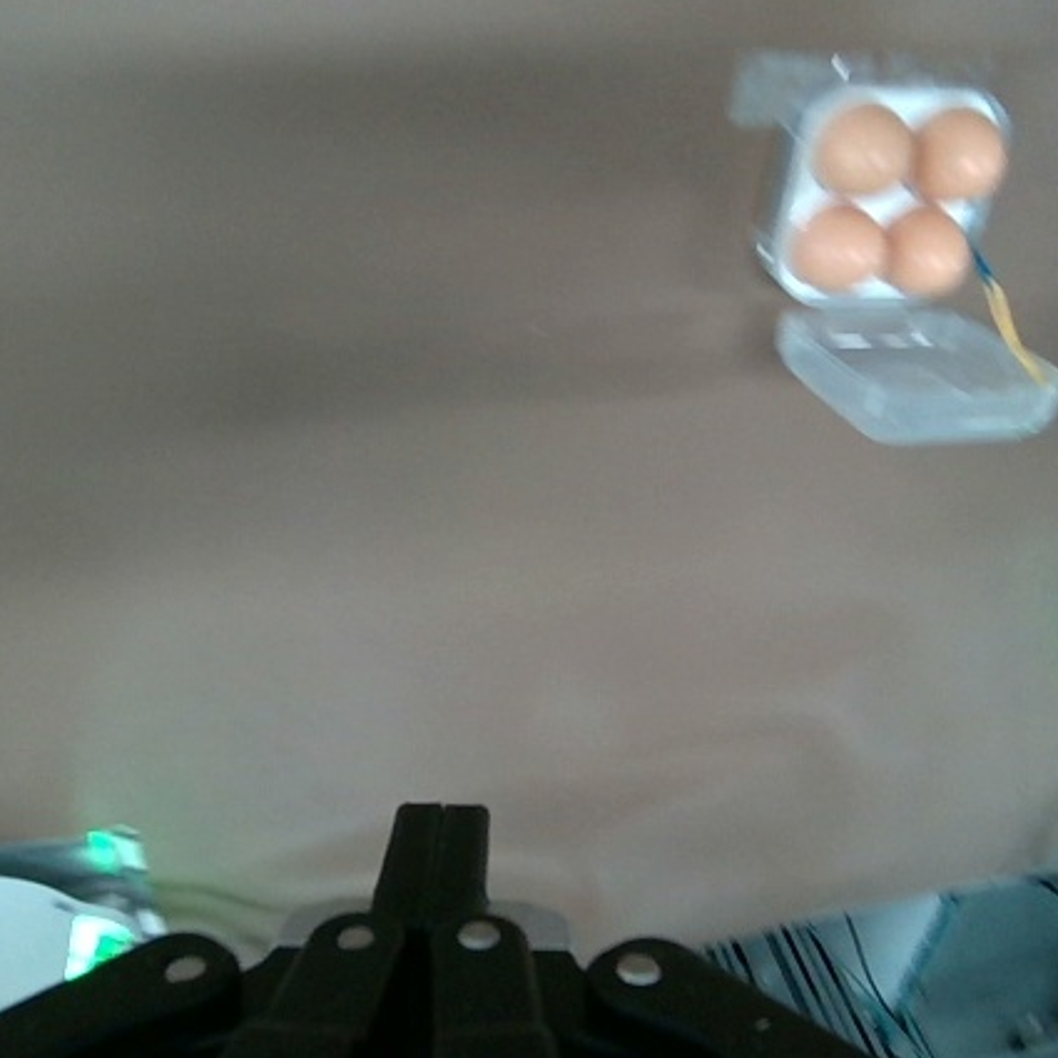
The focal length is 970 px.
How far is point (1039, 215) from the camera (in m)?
0.511
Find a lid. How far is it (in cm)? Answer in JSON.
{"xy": [917, 374], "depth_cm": 44.0}
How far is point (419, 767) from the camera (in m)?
0.651
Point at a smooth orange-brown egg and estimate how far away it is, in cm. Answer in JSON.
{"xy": [837, 250], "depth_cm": 44.7}
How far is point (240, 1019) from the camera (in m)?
0.108
